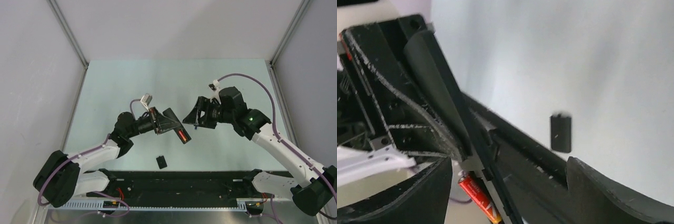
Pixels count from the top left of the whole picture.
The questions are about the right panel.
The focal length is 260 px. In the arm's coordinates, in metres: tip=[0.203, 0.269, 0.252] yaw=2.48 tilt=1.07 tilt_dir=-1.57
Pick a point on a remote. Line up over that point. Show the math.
Remote: at (498, 197)
Spot straight below the gripper: (660, 126)
Gap right in the image ≈ -0.021 m
Gap up in the image ≈ -0.032 m
Image right, in the arm's axes = (cos(yaw), sin(yaw)) = (cos(2.48), sin(2.48)) = (-0.789, 0.614)
Image up, in the arm's axes = (-sin(yaw), cos(yaw)) = (-0.614, -0.789)
Move = gap right × image right + gap up × image up = -0.021 × (-0.789, 0.614) + (-0.032) × (-0.614, -0.789) = (0.036, 0.012) m
Goal = tip + move = (0.203, 0.269) + (0.036, 0.012) = (0.239, 0.281) m
Length of the move = √(0.036² + 0.012²) = 0.038 m
Lined up to begin with (within 0.02 m)? 0.038 ≥ 0.02, so no
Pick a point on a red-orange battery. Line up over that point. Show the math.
Red-orange battery: at (478, 198)
Spot straight below the gripper: (660, 126)
Gap right in the image ≈ -0.039 m
Gap up in the image ≈ -0.037 m
Image right, in the arm's axes = (cos(yaw), sin(yaw)) = (cos(2.48), sin(2.48)) = (-0.789, 0.614)
Image up, in the arm's axes = (-sin(yaw), cos(yaw)) = (-0.614, -0.789)
Move = gap right × image right + gap up × image up = -0.039 × (-0.789, 0.614) + (-0.037) × (-0.614, -0.789) = (0.053, 0.005) m
Goal = tip + move = (0.203, 0.269) + (0.053, 0.005) = (0.256, 0.274) m
Length of the move = √(0.053² + 0.005²) = 0.053 m
Lined up to begin with (within 0.02 m)? 0.053 ≥ 0.02, so no
